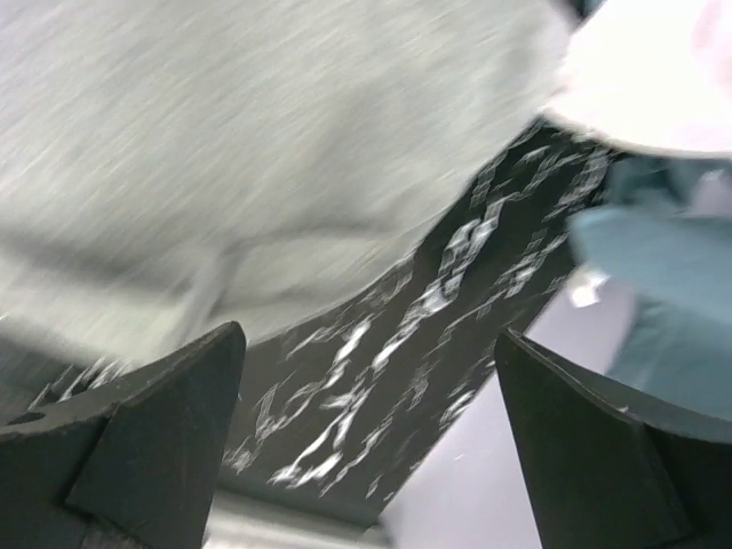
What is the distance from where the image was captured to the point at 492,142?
1.022 ft

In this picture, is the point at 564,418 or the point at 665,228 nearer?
the point at 564,418

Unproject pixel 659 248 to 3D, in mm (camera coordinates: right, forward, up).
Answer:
(172, 264, 18)

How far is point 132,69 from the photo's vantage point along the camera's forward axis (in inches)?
8.31

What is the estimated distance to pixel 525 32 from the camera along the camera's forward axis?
287mm

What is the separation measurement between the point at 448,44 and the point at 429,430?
0.31 metres

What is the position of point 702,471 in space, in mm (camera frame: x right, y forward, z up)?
(41, 55, -24)

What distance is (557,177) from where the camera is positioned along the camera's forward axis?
35.3cm

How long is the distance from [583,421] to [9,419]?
11.77 inches

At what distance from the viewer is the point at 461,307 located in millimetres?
363

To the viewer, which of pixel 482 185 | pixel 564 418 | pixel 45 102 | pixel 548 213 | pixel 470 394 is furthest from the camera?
pixel 470 394

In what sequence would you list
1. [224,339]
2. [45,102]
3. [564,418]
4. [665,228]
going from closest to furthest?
1. [564,418]
2. [224,339]
3. [45,102]
4. [665,228]

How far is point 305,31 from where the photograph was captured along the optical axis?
237mm

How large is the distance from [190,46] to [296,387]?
0.732 feet

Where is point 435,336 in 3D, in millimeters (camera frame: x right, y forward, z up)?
(52, 364, -46)

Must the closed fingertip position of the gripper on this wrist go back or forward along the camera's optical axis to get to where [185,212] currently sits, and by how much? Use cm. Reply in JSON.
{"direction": "forward", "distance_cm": 9.7}

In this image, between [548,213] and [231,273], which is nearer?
[231,273]

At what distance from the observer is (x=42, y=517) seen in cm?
6.1

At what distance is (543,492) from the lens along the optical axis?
0.350 feet

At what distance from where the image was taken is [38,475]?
59 millimetres

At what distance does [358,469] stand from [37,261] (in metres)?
0.29

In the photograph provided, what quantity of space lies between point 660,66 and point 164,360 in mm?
321

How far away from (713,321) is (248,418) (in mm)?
308

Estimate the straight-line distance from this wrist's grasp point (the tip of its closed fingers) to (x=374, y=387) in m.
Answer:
0.22

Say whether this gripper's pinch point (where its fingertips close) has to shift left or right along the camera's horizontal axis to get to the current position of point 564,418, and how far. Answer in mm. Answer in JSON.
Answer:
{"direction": "right", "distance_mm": 43}

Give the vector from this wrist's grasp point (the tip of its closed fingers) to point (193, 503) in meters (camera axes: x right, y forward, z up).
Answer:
(-0.042, -0.040, -0.036)
